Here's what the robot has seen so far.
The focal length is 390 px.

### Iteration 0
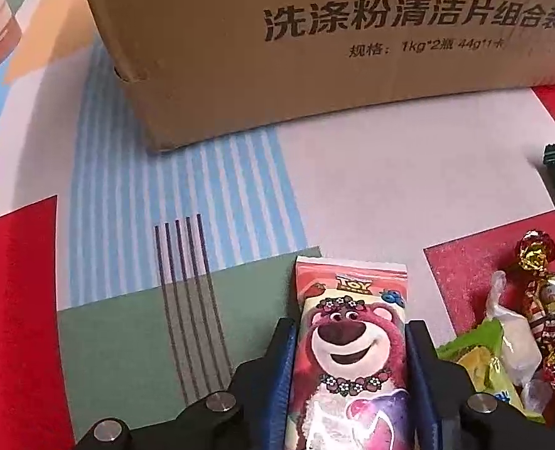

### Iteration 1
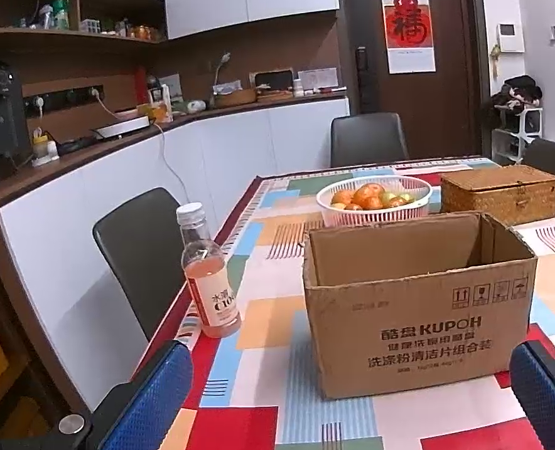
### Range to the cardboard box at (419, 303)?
13.0in

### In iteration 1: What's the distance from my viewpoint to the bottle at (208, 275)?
20.3in

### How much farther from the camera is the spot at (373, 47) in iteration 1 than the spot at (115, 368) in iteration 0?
87.1in

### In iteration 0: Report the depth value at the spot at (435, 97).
6.5in

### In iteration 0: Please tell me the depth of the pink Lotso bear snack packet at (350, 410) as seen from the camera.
3.5in

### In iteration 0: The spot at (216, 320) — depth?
5.1in

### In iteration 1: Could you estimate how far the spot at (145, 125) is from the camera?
62.7in

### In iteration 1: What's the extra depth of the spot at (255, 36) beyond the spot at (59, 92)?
28.5in

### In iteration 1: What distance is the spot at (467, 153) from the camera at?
98.6in

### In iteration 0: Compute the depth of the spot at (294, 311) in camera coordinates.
5.1in

